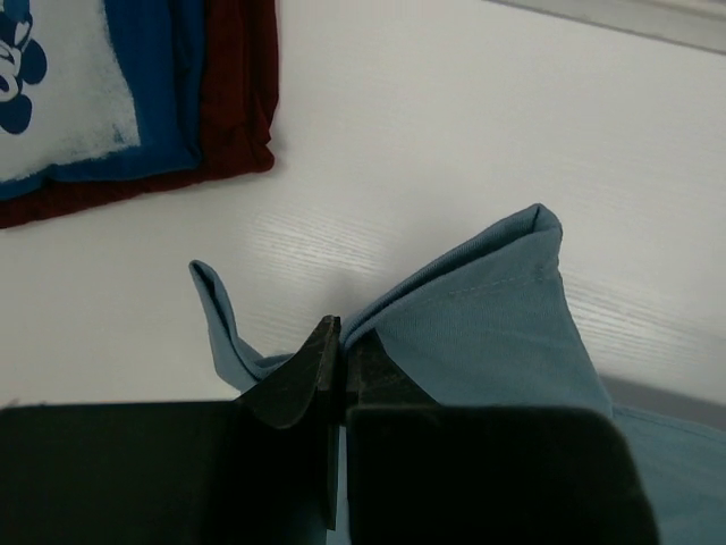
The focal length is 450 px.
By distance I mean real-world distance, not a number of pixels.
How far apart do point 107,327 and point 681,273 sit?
43.2 centimetres

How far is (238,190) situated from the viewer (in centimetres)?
33.7

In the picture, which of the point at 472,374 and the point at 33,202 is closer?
the point at 472,374

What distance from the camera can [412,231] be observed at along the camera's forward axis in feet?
1.072

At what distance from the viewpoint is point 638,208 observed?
0.311 m

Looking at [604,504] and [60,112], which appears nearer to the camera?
[604,504]

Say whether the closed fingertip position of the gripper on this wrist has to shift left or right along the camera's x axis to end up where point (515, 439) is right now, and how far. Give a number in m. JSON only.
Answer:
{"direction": "right", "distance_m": 0.017}

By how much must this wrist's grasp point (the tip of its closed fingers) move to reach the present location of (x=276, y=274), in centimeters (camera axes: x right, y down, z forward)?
(-6.2, -2.0, 18.7)

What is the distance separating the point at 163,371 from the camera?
0.347 metres

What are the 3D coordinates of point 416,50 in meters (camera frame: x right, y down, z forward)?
(0.037, -0.166, 0.321)

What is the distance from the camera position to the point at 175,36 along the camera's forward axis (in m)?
0.273

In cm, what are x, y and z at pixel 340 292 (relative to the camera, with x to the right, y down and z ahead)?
(-1.9, 1.0, 33.3)

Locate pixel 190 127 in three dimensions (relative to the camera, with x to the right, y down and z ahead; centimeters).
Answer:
(-11.5, -9.8, 28.7)

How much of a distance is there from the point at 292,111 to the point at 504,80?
156 millimetres

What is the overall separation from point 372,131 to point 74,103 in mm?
192

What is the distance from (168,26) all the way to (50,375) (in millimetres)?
282

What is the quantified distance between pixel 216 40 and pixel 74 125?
0.105 metres

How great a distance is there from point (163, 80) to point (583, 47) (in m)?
0.283

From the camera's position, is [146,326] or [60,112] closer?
[60,112]

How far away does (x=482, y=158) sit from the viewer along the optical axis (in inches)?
12.60

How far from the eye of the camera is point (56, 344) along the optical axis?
1.161 feet

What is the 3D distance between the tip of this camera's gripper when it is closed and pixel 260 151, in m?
0.202

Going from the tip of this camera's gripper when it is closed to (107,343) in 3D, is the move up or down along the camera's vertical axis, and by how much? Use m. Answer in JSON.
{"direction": "down", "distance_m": 0.035}

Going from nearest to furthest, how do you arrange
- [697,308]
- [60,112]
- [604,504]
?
[604,504]
[60,112]
[697,308]

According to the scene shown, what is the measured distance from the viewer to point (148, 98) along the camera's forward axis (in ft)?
0.884

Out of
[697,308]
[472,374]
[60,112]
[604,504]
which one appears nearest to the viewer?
[604,504]

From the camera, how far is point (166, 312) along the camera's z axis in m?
0.345
